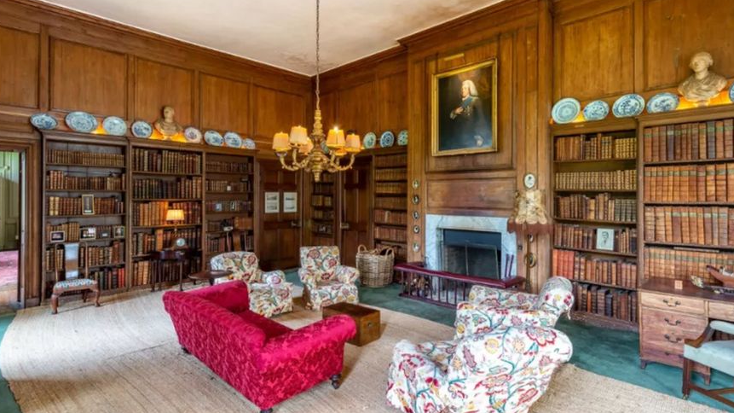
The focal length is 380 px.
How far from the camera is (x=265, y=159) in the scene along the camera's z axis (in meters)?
7.88

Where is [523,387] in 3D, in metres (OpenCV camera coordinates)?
(0.88, 1.01, 2.14)

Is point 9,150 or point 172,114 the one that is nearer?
point 9,150

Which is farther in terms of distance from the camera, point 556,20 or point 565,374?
point 556,20

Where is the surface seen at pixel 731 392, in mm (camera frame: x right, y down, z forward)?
(2644, 1347, 2794)

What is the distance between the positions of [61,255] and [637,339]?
24.8ft

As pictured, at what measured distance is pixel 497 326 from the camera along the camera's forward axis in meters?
3.13

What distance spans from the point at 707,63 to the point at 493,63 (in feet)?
7.63

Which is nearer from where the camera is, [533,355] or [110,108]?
[533,355]

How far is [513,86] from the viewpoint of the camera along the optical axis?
531cm

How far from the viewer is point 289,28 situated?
6186 millimetres

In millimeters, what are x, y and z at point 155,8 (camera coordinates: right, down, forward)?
(-3036, -2827, 5506)

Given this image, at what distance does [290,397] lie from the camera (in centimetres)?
279

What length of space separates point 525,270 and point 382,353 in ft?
8.21

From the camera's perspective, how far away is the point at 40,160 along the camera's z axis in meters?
5.35

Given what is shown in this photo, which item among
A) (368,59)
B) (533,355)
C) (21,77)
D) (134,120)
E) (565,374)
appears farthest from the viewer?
(368,59)

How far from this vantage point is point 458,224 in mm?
5870

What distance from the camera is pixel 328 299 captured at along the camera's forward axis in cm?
519

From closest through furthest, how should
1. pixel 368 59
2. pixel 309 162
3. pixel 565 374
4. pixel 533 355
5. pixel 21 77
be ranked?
pixel 533 355 → pixel 565 374 → pixel 309 162 → pixel 21 77 → pixel 368 59

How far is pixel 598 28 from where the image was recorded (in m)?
4.81

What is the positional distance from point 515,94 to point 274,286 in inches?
164

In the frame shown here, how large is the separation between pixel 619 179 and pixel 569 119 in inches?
37.7

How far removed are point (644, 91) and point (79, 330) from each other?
7.09 m
